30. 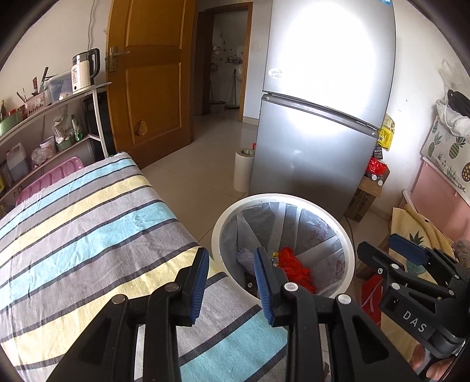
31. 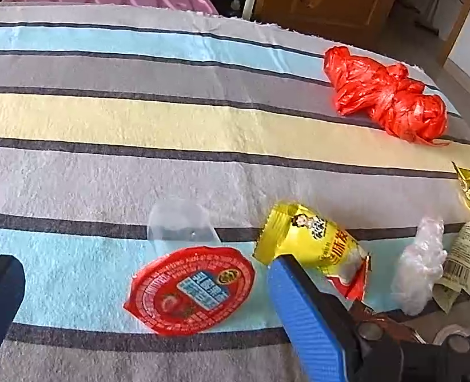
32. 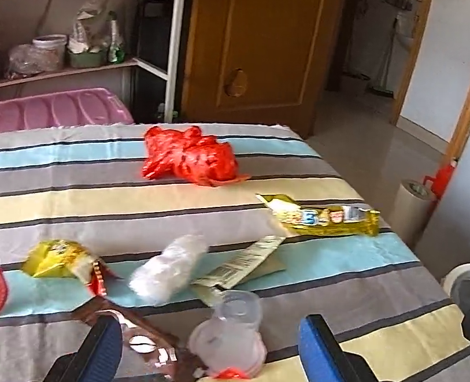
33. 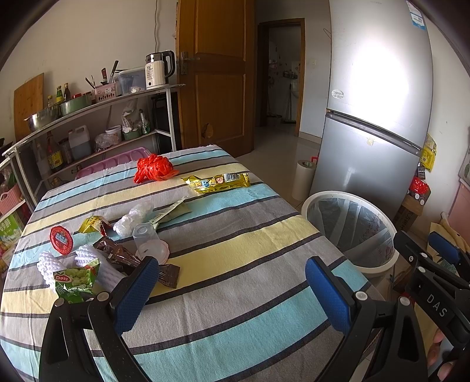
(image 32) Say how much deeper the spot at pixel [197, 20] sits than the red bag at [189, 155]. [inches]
around 32.1 inches
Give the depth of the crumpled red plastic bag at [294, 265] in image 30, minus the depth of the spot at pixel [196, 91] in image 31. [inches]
3.6 inches
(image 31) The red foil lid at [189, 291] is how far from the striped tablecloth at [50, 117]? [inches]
around 5.4 inches
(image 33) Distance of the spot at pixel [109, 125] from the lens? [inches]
around 40.4 inches
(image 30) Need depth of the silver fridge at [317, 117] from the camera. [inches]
around 20.9 inches
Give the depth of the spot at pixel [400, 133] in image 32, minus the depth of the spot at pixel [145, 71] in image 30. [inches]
61.2 inches
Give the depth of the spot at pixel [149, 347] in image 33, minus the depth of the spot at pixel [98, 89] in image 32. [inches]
-39.8 inches
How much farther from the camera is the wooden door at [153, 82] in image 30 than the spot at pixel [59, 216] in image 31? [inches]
33.0 inches
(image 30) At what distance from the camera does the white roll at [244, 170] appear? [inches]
around 40.0 inches
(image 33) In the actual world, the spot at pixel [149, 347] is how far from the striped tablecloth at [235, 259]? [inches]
around 5.4 inches
